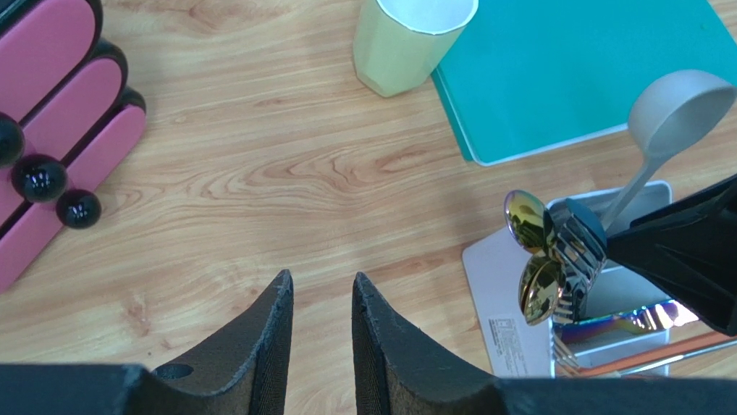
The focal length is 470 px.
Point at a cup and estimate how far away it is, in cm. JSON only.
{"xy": [419, 9], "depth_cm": 40.9}
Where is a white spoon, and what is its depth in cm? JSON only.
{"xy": [683, 103], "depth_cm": 22.9}
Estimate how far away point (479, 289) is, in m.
0.39
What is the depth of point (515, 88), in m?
0.45
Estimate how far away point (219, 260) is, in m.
0.39
